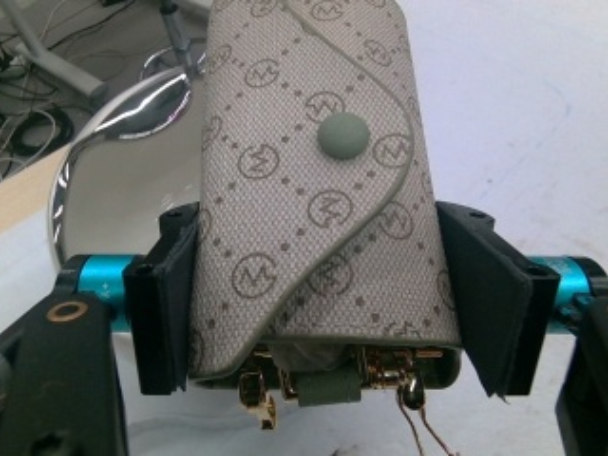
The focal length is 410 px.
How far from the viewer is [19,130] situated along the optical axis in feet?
4.075

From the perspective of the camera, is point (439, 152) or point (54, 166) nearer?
point (439, 152)

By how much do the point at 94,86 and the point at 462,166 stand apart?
1308mm

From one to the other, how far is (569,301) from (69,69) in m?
1.574

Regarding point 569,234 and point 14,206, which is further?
point 14,206

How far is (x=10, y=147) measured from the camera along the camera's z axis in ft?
3.952

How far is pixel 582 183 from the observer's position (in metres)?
0.265

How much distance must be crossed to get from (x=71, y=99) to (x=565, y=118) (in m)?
1.439

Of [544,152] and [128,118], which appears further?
[544,152]

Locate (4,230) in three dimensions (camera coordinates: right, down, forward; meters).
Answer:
(-0.215, 0.002, 0.282)

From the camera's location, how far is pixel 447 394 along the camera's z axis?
0.197 meters

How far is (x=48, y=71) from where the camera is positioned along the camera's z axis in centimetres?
131.5

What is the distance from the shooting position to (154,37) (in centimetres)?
151.1

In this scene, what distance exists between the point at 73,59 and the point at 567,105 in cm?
163.1

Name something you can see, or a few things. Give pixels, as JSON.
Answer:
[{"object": "pouch", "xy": [316, 181]}]

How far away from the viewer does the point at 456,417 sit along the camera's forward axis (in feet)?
0.630

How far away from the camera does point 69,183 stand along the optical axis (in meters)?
0.144

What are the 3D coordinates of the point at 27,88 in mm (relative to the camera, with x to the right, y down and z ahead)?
(-953, -482, 1358)
